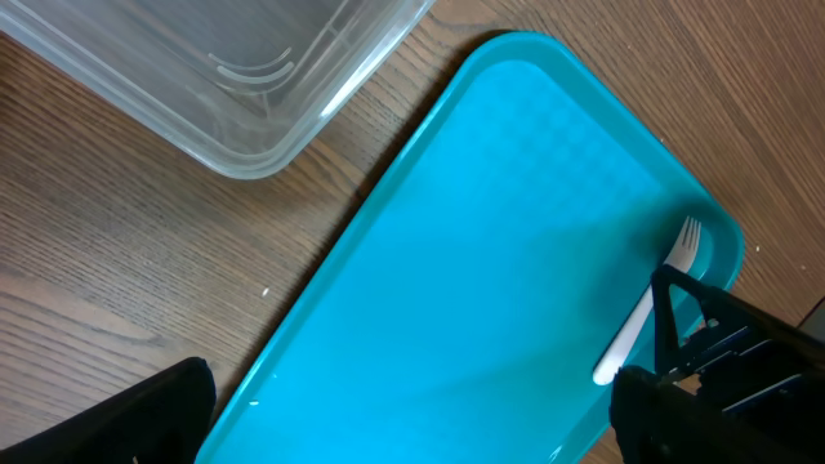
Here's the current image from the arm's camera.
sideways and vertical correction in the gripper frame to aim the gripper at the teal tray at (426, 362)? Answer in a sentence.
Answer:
You'd move 0.4 in right and 6.2 in down.
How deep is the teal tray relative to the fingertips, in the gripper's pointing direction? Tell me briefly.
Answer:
Roughly 6.8 in.
